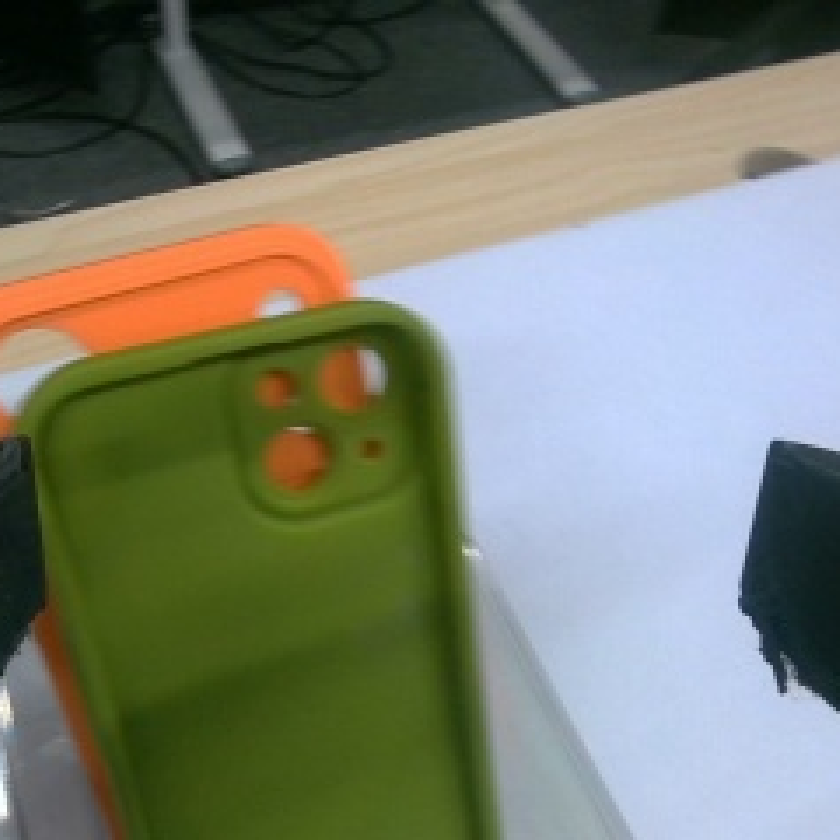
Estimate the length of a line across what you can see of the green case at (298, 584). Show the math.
True size ≈ 7.7 cm
Edge pixels: (62, 613), (465, 565)
Apparent size = √((465 - 62)² + (613 - 565)²) = 406 px
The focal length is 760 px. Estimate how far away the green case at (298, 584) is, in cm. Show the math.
Depth = focal length × true size / apparent size = 760 × 7.7 / 406 = 14.4 cm
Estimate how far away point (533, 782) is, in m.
0.21
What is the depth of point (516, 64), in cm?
160.0
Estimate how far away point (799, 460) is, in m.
0.08
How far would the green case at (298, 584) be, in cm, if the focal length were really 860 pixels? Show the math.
Depth = focal length × true size / apparent size = 860 × 7.7 / 406 = 16.3 cm
